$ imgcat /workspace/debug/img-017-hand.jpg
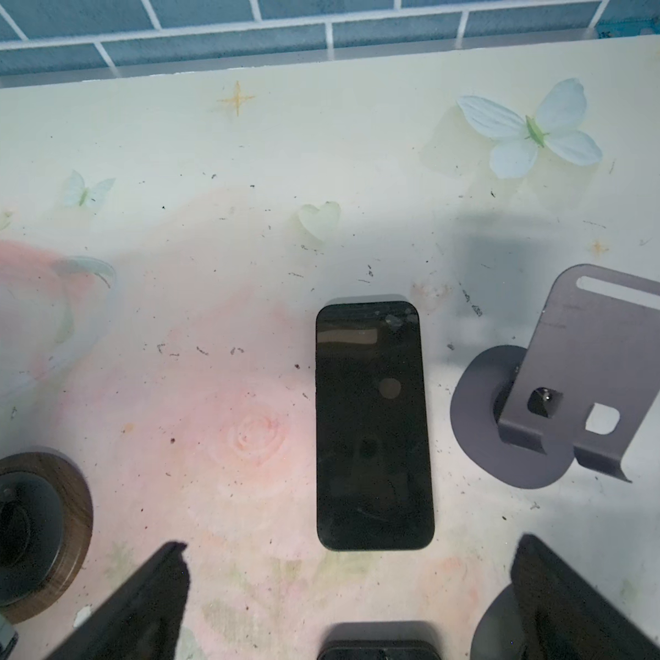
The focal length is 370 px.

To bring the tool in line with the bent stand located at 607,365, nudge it right.
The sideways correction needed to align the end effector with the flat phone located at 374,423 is 2.2 cm to the right.
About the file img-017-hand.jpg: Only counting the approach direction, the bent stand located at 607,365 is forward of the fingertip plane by 8.5 cm.
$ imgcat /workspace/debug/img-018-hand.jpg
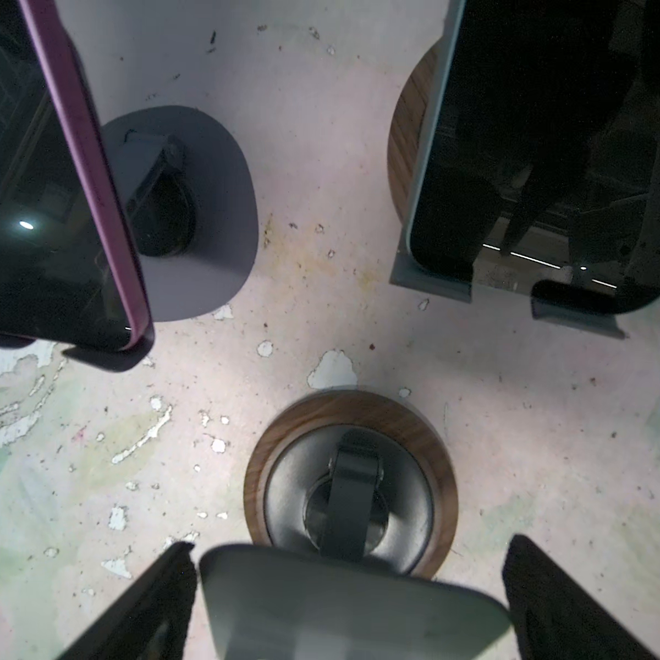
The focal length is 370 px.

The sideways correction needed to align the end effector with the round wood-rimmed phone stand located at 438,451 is 4.1 cm to the right.
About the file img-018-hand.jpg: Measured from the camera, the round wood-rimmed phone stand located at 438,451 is 15.6 cm away.
